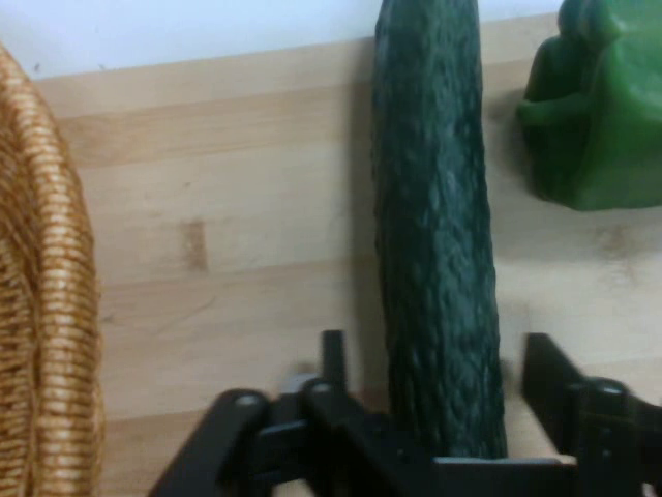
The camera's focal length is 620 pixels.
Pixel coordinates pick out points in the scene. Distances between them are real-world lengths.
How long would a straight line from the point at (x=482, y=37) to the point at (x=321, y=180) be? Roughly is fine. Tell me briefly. My estimate is 9 centimetres.
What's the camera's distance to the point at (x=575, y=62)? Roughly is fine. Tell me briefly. 19 centimetres from the camera.
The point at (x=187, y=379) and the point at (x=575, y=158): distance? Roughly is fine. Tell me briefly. Roughly 14 centimetres in a straight line.
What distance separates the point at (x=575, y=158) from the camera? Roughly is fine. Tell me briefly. 19 centimetres, roughly.
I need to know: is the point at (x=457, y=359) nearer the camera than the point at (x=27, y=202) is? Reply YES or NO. YES
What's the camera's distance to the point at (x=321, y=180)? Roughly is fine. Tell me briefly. It's roughly 23 centimetres from the lens.
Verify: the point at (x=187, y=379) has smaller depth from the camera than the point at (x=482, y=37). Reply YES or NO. YES
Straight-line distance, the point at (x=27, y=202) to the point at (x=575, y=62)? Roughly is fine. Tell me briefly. About 19 centimetres.
